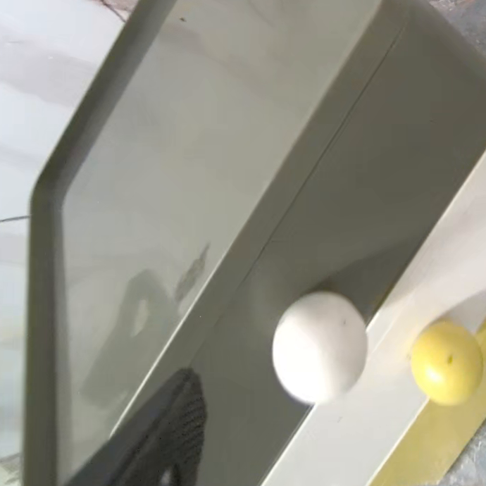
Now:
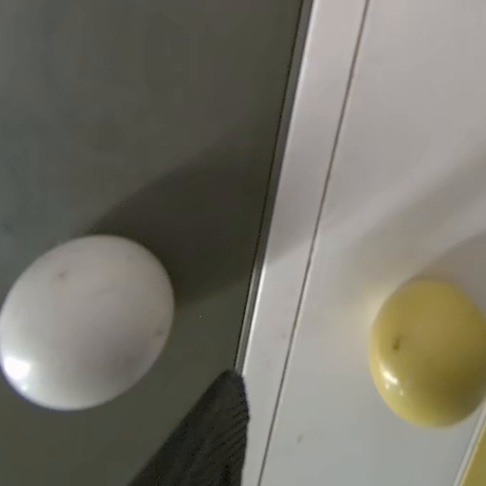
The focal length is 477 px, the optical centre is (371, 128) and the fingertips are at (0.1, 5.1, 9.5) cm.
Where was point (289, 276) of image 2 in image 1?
[388, 316]
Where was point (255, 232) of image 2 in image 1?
[379, 296]
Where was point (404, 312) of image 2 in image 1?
[449, 341]
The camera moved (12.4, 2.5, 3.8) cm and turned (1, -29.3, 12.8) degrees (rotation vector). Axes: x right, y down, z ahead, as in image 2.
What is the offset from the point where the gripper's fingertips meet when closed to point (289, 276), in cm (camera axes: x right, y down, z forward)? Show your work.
Same point in image 1: (388, 316)
Lens distortion: small
Without the rotation = (388, 316) rotated by (-1, 29.3, -12.8) degrees = (717, 323)
Parallax in x = 717 − 289 = 428 px
Pixels from centre = 717 − 371 = 346 px
Depth = (focal length × move right − pixels from centre × move ahead) / parallax = (477 × 12.4 − 346 × 3.8) / 428 = (5914.8 − 1314.8) / 428 = 4600 / 428 = 10.7 cm
Right of the camera ≈ -1.8 cm
Down from the camera ≈ 3.1 cm
Offset = (right, down, depth) − fingertips = (-1.8, 3.1, 10.7) − (0.1, 5.1, 9.5) = (-1.9, -2.0, 1.2) cm
Between the fingers? no
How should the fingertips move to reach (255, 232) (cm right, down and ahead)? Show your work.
Same point in image 1: (379, 296)
Lens distortion: small
Without the rotation = (379, 296) rotated by (-1, 29.3, -12.8) degrees = (698, 299)
Parallax in x = 698 − 255 = 443 px
Pixels from centre = 698 − 371 = 327 px
Depth = (focal length × move right − pixels from centre × move ahead) / parallax = (477 × 12.4 − 327 × 3.8) / 443 = (5914.8 − 1242.6) / 443 = 4672.2 / 443 = 10.5 cm
Right of the camera ≈ -2.6 cm
Down from the camera ≈ 2.1 cm
Offset = (right, down, depth) − fingertips = (-2.6, 2.1, 10.5) − (0.1, 5.1, 9.5) = (-2.7, -3.0, 1.0) cm
Between the fingers? no
